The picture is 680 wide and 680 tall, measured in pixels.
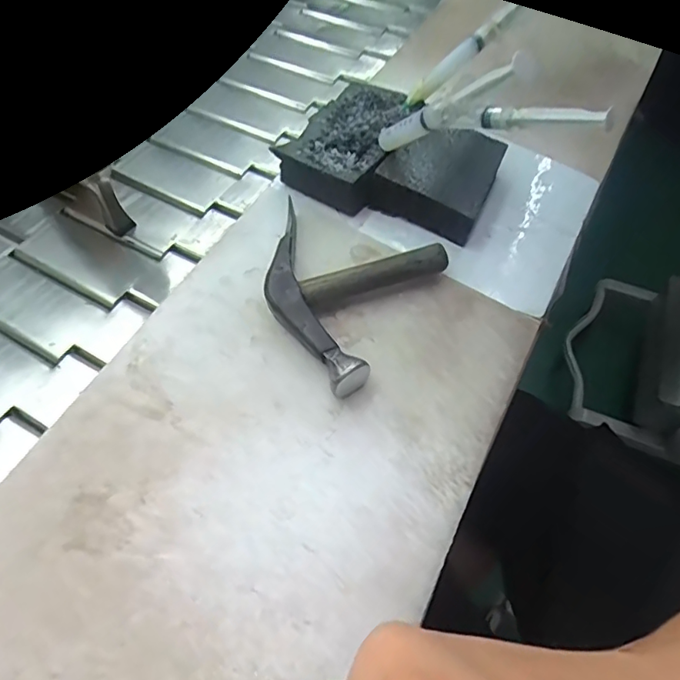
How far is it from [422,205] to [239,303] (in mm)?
160

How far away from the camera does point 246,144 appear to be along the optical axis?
58.6 centimetres

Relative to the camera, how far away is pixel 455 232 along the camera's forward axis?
0.413 metres

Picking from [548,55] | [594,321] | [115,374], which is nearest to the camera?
[115,374]

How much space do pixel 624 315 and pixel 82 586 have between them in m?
1.167

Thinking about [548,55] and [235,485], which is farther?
[548,55]

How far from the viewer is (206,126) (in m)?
0.599

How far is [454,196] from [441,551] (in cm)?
25.7

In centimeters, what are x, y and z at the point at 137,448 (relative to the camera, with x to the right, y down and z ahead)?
(-12.6, 6.7, 33.0)

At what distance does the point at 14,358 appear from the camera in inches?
16.89

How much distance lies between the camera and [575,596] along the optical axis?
50.1 centimetres

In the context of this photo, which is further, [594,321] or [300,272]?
[594,321]

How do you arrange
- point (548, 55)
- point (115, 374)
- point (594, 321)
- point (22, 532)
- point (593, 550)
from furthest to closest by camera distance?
point (594, 321)
point (548, 55)
point (593, 550)
point (115, 374)
point (22, 532)

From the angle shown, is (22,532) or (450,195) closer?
(22,532)

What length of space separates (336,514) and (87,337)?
266mm

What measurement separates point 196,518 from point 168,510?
0.017 meters

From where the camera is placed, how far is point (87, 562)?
0.295 metres

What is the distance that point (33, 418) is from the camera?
1.317ft

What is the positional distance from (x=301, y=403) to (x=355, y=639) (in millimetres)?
139

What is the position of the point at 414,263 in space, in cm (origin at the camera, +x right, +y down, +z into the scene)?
(5.3, -5.5, 38.1)

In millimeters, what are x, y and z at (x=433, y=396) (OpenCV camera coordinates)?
(62, 37, 351)

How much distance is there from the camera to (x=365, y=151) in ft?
1.432

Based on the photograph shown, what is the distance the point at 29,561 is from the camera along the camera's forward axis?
0.292m
